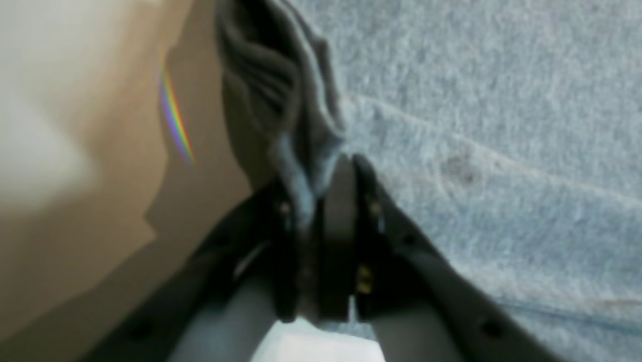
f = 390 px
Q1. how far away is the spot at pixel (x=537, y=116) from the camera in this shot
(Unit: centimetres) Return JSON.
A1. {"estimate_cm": 17.9}

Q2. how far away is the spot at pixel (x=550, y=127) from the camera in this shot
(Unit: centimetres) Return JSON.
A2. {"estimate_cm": 18.1}

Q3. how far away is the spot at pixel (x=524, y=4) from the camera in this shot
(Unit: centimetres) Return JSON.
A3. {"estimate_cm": 18.5}

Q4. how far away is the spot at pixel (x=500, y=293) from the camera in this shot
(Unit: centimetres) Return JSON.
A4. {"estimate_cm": 15.0}

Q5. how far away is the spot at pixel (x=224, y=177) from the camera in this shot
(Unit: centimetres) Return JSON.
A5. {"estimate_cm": 13.1}

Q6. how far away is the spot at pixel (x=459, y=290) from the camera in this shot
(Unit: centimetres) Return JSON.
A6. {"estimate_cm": 7.0}

